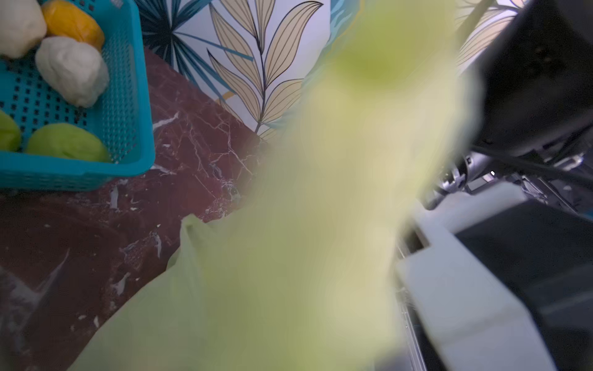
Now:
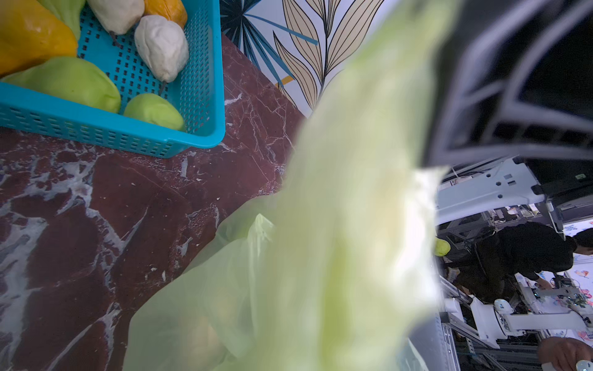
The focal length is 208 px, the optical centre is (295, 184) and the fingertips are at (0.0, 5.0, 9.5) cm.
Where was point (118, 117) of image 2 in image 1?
[16, 156]
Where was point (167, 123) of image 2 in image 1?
[85, 153]
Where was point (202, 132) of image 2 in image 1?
[129, 159]
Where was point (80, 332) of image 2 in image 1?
out of view
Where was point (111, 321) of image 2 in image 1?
out of view
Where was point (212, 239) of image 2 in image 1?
[157, 270]
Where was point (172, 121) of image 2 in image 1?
[91, 151]
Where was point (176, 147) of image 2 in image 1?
[99, 178]
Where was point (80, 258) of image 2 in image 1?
out of view
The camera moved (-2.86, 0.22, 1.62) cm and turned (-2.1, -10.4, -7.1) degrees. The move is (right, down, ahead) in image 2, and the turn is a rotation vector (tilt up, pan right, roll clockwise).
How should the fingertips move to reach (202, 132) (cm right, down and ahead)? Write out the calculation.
In image 1: (129, 159)
Lens distortion: small
With the camera's turn undone = (129, 159) rotated by (2.1, 10.4, 7.1) degrees = (187, 138)
Parallax in x = 187 - 202 = -15 px
Pixels from centre = 187 - 295 = -108 px
Depth = (focal length * move right - pixels from centre * move ahead) / parallax = (208 * (-2.86) - (-108) * 1.62) / (-15) = (-594.88 - (-174.96)) / (-15) = -419.92 / (-15) = 28.0 cm
Right of the camera ~ -12.6 cm
Down from the camera ~ -6.6 cm
From the fingertips = (right, down, depth) - fingertips = (-12.6, -6.6, 28.0) - (0.0, 5.0, 9.5) = (-12.6, -11.6, 18.5) cm
Would closing now pinch that exact spot? no
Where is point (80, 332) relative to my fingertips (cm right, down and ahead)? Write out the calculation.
In image 1: out of view, so can't triangulate
Depth by eye ~ 19.6 cm
Right of the camera ~ -20.4 cm
Down from the camera ~ 13.1 cm
From the fingertips = (right, down, depth) - fingertips = (-20.4, 13.1, 19.6) - (0.0, 5.0, 9.5) = (-20.4, 8.1, 10.1) cm
Would closing now pinch that exact spot? no
